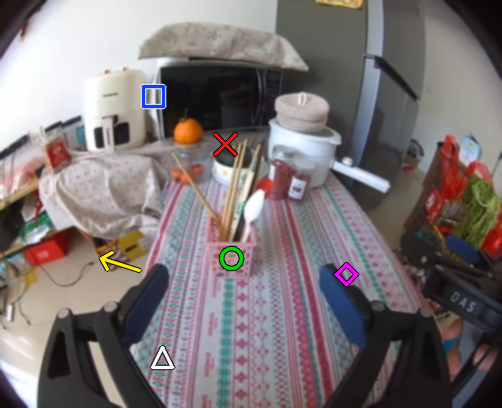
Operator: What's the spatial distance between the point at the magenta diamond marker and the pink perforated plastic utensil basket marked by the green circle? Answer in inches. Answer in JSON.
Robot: {"result_in": 9.7}
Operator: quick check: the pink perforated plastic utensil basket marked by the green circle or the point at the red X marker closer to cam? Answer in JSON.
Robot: {"result": "pink perforated plastic utensil basket marked by the green circle"}
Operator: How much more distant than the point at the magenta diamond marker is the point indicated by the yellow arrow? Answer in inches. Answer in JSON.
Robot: {"result_in": 8.5}
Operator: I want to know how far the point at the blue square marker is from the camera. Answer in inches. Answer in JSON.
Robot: {"result_in": 19.1}
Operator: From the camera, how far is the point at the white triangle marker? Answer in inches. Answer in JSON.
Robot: {"result_in": 8.1}
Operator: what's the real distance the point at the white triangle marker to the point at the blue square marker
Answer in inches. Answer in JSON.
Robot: {"result_in": 26.4}
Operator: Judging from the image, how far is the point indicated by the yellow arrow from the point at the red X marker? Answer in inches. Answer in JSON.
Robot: {"result_in": 25.6}
